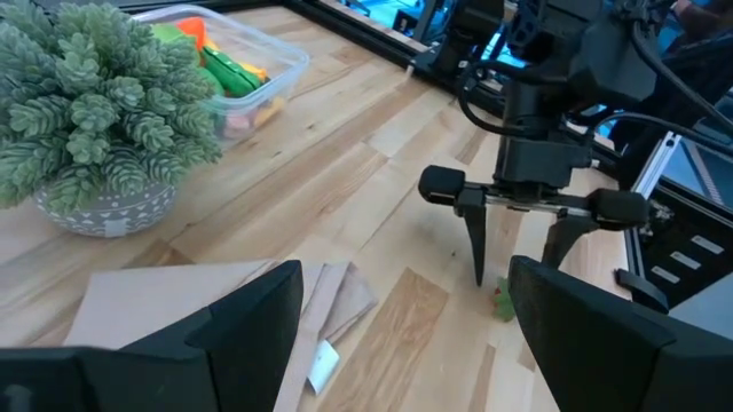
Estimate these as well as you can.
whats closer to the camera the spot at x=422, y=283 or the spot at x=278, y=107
The spot at x=422, y=283.
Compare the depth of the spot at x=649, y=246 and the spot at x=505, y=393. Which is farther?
The spot at x=649, y=246.
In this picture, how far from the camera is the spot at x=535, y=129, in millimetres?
Approximately 317mm.
